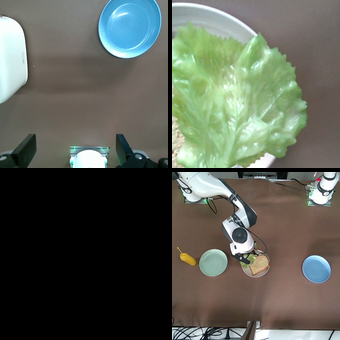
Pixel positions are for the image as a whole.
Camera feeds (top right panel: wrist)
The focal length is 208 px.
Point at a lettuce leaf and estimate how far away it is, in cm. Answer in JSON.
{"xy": [232, 107], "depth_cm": 12.4}
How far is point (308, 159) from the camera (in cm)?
23.9
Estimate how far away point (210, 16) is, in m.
0.18
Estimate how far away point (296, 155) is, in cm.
23.8
